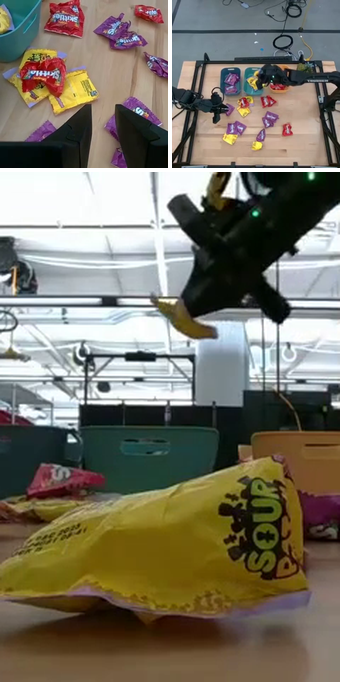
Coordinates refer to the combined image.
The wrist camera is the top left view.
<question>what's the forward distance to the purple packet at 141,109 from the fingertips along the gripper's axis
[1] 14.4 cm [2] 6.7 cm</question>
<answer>[1]</answer>
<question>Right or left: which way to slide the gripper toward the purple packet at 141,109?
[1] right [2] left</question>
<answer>[1]</answer>
